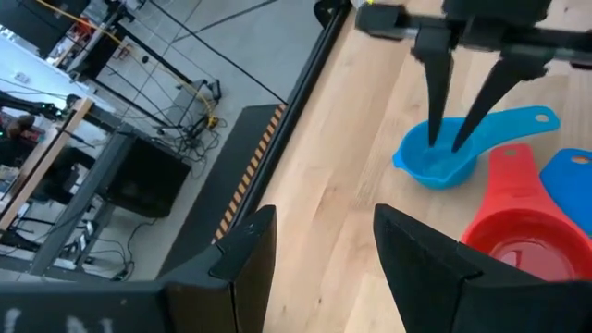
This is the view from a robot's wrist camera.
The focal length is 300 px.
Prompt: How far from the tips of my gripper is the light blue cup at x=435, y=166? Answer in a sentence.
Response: The distance from the fingertips to the light blue cup at x=435, y=166 is 26.6 cm.

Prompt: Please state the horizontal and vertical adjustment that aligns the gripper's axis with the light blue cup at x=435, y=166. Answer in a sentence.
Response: To line the gripper up with the light blue cup at x=435, y=166 in its own frame, it should move 14.2 cm right and 5.6 cm down.

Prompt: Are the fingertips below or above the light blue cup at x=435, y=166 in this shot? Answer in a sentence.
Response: The fingertips appear below the light blue cup at x=435, y=166 in the shot.

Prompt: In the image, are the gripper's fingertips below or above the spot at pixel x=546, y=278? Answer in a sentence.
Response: In the image, the gripper's fingertips are above the spot at pixel x=546, y=278.

